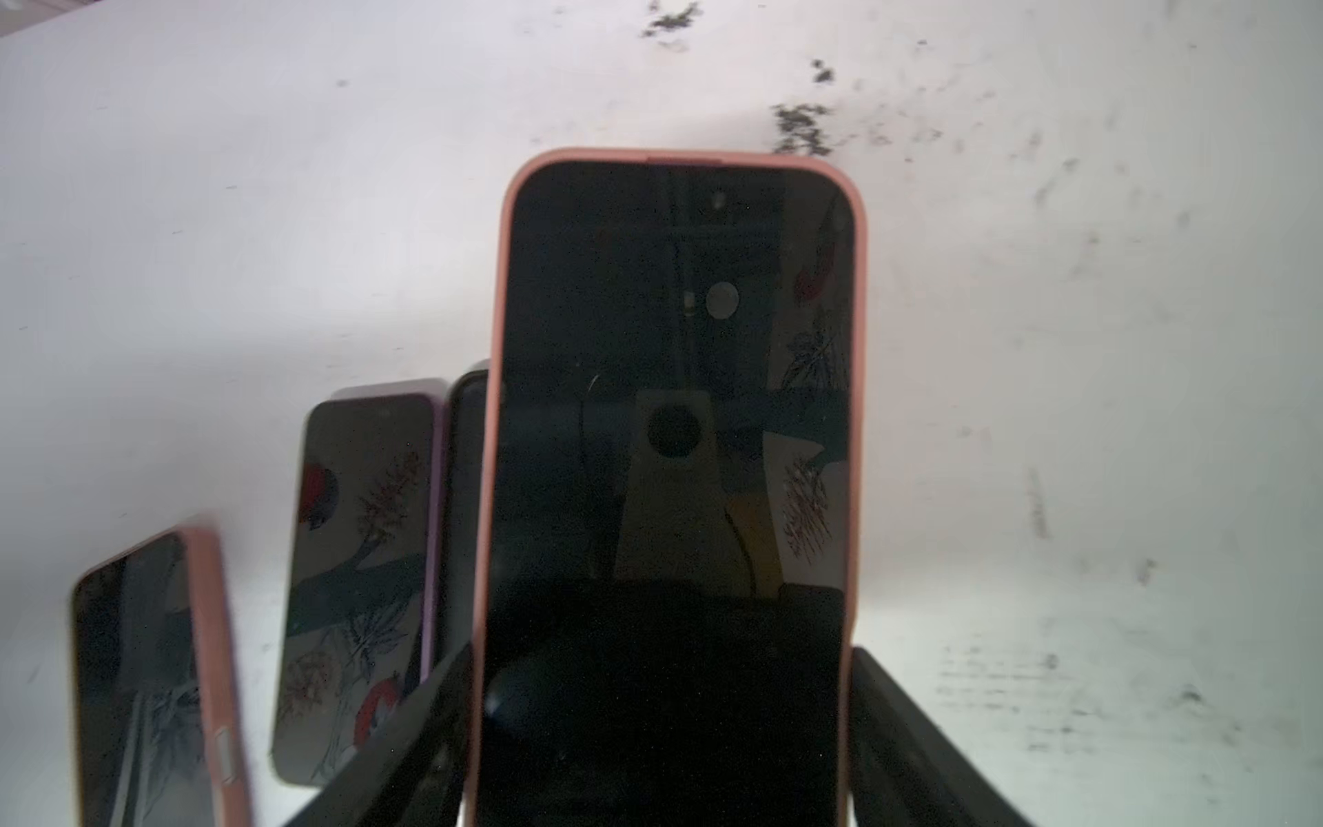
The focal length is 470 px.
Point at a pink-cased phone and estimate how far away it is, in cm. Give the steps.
Pixel: (673, 360)
Opposite edges: (480, 488), (860, 488)
Span in pixels = 860 − 480 = 380 px
Real span ≈ 7.4 cm
Depth = focal length × real span ÷ span in pixels = 470 × 7.4 ÷ 380 = 9.2 cm
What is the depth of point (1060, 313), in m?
0.167
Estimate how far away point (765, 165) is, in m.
0.094
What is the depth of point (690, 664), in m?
0.087
